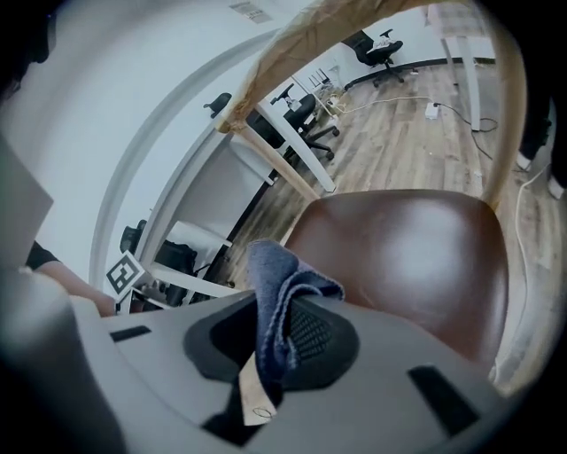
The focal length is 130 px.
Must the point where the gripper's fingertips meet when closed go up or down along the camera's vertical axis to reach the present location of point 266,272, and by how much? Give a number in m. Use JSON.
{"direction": "up", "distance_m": 0.021}

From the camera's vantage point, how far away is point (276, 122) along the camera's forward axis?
0.533 meters

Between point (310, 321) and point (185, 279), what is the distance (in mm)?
714

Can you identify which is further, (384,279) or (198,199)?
(198,199)

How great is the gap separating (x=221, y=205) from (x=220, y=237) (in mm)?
376

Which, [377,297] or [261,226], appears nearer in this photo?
[377,297]

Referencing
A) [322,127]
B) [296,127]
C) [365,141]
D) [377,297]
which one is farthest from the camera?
[322,127]

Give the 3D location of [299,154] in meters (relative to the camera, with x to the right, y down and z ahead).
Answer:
(0.122, -0.402, 0.682)

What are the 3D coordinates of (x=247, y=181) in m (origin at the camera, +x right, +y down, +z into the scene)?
(-0.339, -0.536, 1.492)

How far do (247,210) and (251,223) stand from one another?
20.6 cm

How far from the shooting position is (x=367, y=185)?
0.666m

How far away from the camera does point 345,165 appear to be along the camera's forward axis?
861 mm

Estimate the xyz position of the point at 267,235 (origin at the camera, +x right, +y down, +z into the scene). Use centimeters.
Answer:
(-7.6, 6.7, 114.1)

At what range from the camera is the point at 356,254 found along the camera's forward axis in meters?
0.183

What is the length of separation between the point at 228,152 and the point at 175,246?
3.555 ft

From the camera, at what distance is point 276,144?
111.6cm

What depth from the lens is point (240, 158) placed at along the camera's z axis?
1.348 metres

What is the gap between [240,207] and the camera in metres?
1.546

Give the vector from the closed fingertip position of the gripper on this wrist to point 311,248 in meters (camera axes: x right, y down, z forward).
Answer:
(0.073, -0.012, 0.145)

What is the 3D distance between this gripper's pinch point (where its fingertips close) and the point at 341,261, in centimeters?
14.1

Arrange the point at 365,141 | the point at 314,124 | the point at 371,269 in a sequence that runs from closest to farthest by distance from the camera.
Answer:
the point at 371,269 → the point at 365,141 → the point at 314,124

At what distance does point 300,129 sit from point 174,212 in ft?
4.389

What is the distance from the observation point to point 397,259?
0.137 metres

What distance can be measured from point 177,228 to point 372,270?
1.617 meters

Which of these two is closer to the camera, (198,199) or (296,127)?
(296,127)

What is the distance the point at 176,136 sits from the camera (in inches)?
38.25

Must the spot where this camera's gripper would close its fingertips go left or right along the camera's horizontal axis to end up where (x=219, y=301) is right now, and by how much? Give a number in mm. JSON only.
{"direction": "left", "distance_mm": 30}
